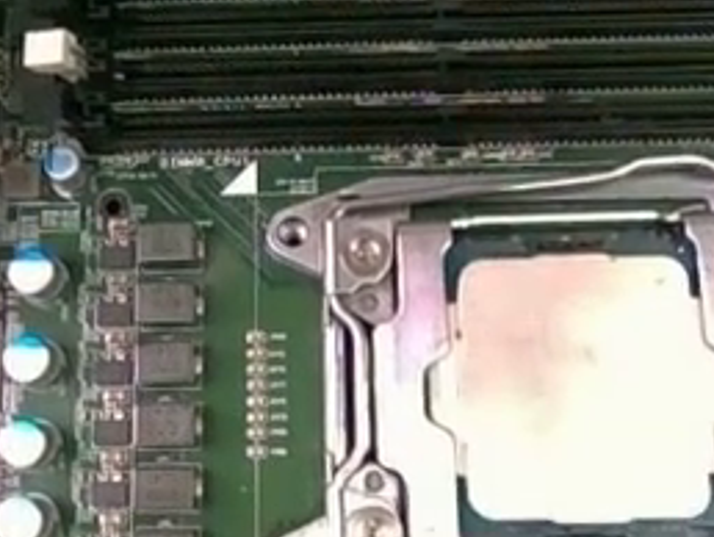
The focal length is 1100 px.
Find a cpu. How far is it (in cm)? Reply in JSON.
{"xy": [585, 380], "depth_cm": 18.0}
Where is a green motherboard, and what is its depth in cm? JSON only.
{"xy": [200, 369], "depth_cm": 18.9}
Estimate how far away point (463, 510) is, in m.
0.179
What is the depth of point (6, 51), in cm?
20.9
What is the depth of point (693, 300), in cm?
18.4
